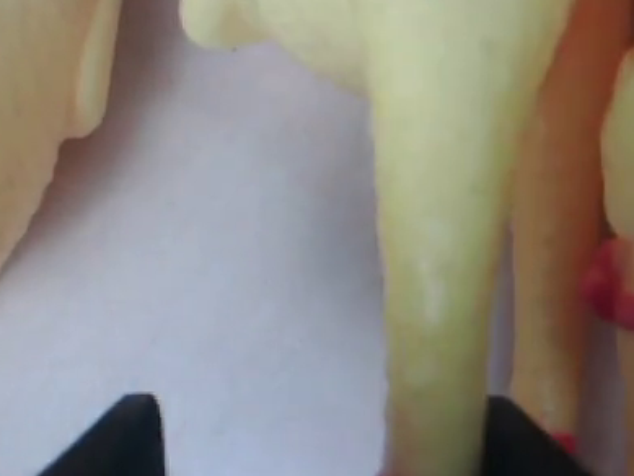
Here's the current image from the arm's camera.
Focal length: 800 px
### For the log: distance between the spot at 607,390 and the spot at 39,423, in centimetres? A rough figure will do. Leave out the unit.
12

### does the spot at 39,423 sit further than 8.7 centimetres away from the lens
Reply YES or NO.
YES.

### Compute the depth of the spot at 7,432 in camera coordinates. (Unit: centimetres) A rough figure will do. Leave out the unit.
18

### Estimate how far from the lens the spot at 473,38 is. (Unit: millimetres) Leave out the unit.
85

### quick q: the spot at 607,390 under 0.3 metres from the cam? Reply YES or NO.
YES.

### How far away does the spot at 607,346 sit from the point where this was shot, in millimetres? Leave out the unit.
154

